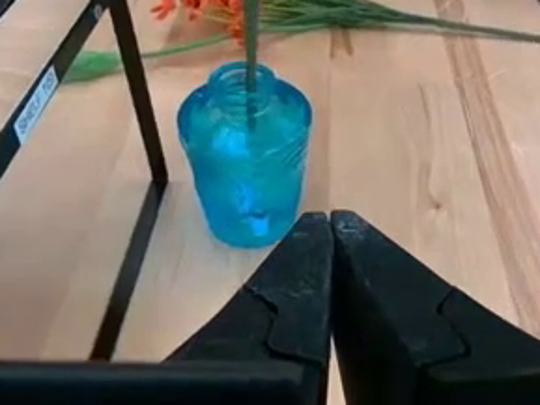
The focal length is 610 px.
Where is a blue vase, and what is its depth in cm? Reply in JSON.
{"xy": [241, 129], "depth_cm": 30.3}
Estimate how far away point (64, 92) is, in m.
0.48
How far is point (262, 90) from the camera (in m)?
0.31
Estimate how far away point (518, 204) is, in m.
0.37
